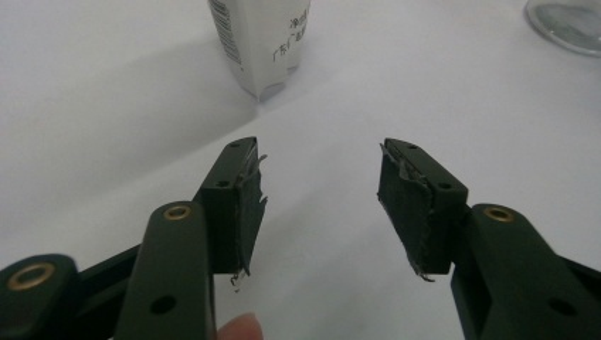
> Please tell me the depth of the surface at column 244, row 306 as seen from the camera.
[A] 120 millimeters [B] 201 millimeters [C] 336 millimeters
A
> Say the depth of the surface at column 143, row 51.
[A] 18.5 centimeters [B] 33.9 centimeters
A
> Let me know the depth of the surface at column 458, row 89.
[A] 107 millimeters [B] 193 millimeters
B
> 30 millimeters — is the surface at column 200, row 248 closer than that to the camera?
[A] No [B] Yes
A
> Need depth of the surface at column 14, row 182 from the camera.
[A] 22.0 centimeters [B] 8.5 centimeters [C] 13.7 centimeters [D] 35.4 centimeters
C
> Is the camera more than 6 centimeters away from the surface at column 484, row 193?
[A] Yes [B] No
A
